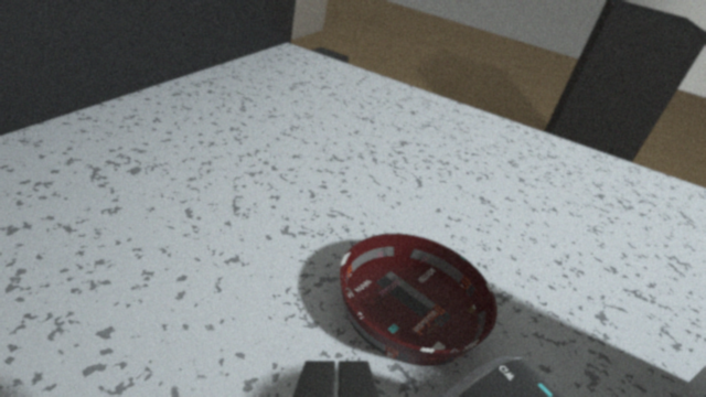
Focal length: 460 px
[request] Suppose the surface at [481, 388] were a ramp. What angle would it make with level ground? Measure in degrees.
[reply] about 18°
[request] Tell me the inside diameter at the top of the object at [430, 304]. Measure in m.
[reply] about 0.100m
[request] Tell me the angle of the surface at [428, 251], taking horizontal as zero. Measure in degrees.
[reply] about 74°
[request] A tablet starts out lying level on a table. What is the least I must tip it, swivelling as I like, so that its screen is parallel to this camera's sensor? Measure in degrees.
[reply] about 57°
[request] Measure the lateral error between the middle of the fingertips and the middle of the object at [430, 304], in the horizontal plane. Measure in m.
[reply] about 0.152m
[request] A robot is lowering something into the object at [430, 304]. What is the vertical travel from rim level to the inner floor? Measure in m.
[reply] about 0.016m
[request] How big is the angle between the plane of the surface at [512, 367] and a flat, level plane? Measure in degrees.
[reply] about 13°
